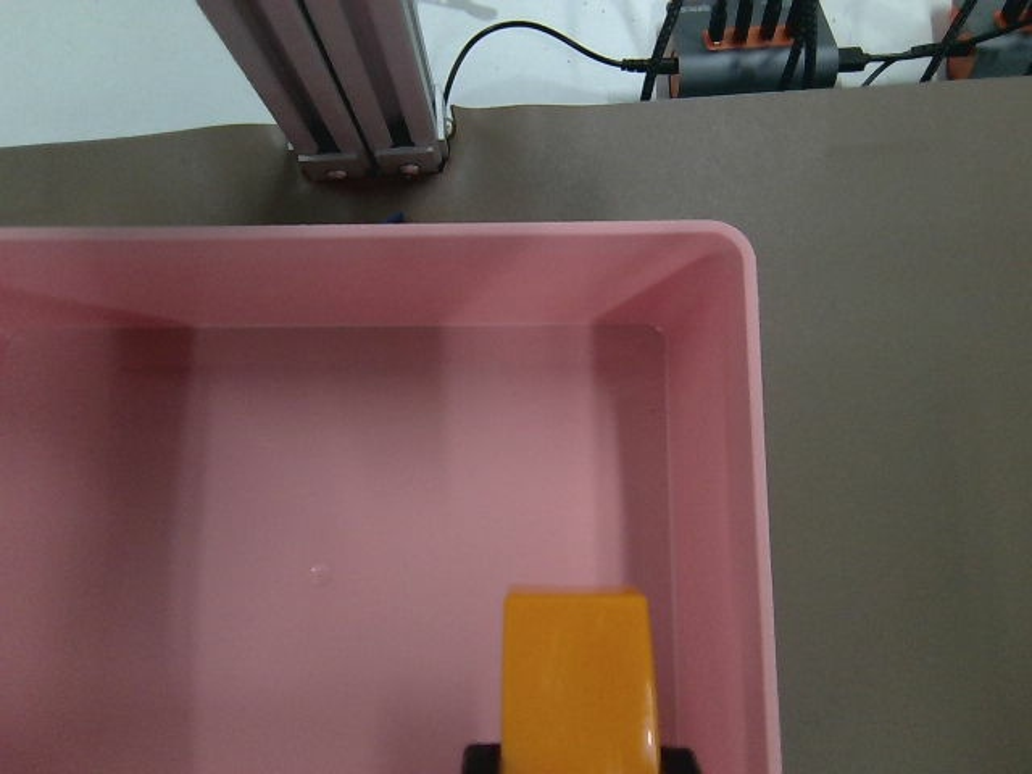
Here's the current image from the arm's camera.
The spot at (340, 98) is 6.7cm above the table.
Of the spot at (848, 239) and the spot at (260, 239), the spot at (848, 239) is lower.
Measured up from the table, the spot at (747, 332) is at 10.1cm.
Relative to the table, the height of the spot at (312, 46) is 10.1cm.
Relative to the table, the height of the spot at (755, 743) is 9.2cm.
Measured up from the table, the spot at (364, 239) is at 9.7cm.
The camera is 33.1cm above the table.
